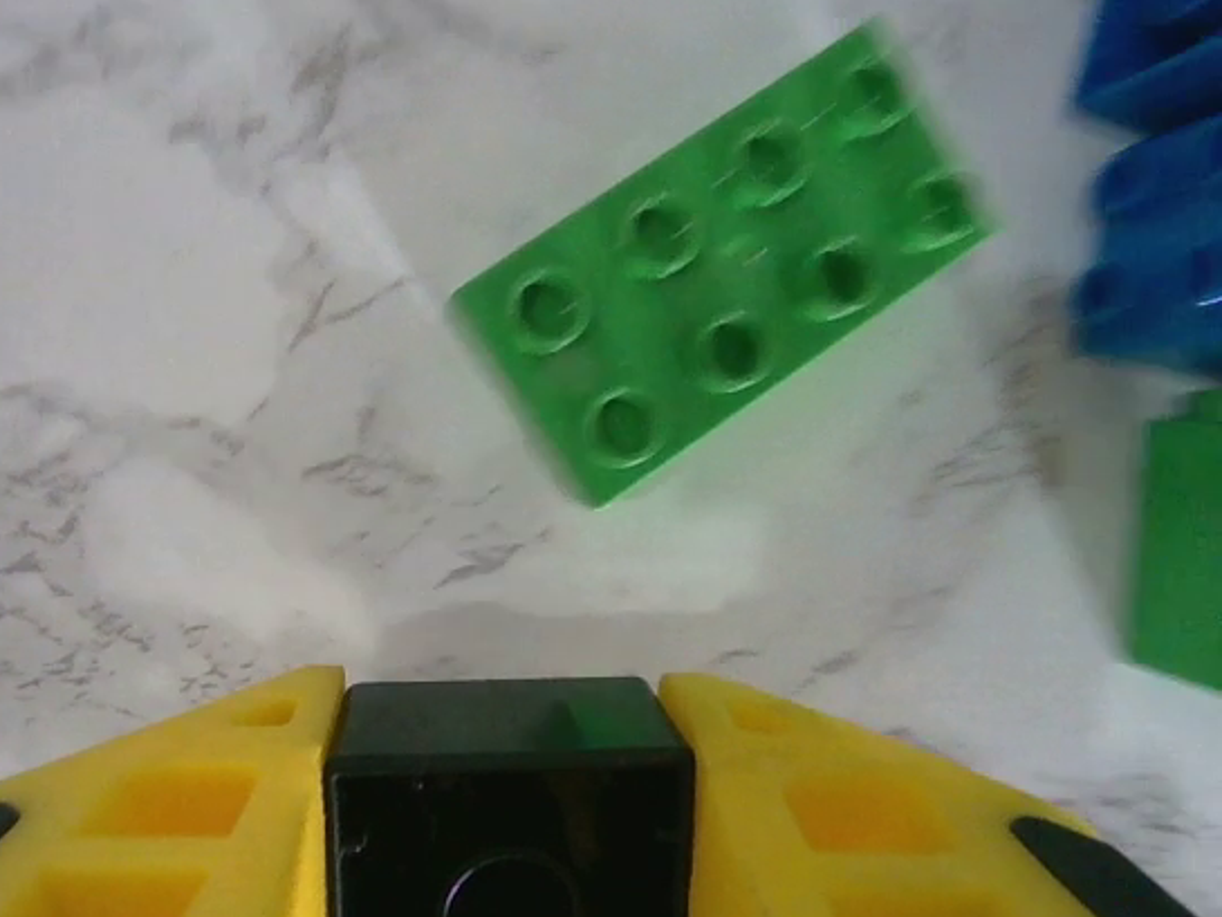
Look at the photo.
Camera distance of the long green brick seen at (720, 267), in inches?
4.1 in
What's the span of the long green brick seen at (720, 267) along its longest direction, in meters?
0.061 m
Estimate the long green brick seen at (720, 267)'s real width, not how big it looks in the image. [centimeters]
3.0 cm
